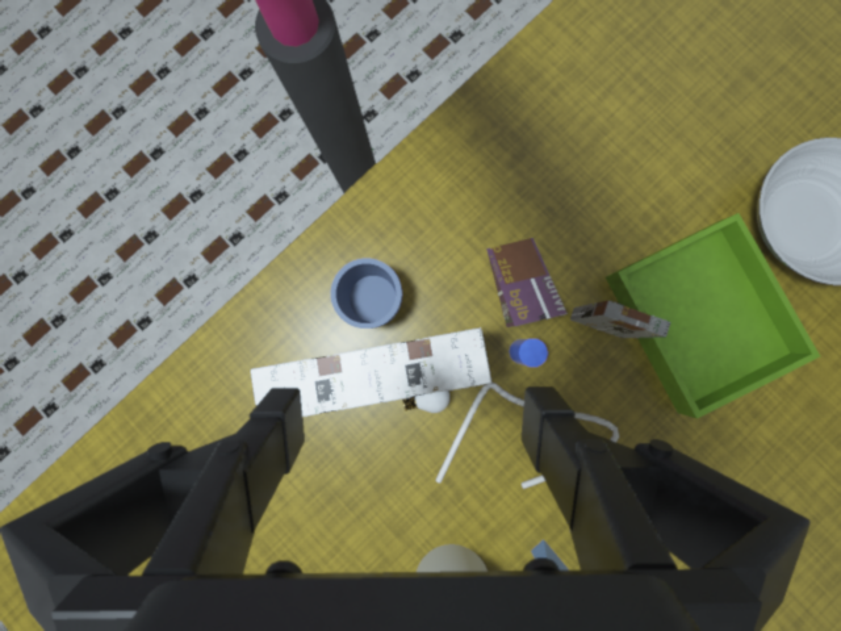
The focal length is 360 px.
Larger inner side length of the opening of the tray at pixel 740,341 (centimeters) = 15
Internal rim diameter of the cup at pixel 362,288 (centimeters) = 6
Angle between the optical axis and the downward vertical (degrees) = 4
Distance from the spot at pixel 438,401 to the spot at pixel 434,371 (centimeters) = 11
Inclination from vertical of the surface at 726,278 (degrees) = 90
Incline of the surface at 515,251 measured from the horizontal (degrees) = 22
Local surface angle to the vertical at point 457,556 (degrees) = 2
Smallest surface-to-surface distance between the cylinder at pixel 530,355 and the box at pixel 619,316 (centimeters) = 5
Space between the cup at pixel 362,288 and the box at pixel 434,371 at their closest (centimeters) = 2
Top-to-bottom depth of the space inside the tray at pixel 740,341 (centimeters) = 2
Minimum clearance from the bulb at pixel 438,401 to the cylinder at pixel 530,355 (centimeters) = 8
